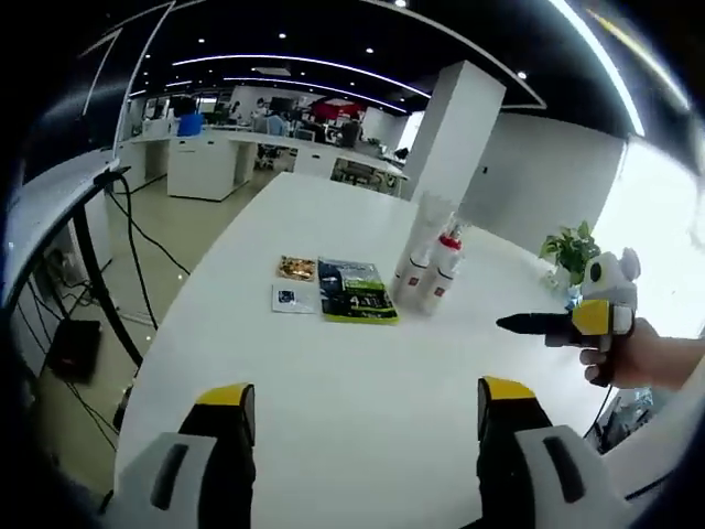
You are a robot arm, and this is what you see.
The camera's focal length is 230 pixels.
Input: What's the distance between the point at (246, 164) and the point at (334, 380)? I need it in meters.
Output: 3.226 meters
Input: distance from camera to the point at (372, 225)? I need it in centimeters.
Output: 66.6 centimeters
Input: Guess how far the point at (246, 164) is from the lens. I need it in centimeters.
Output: 255.7 centimeters
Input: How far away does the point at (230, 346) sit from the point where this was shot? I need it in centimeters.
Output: 22.8 centimeters
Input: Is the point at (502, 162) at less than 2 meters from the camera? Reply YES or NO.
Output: NO
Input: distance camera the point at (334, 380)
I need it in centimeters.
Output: 24.1 centimeters
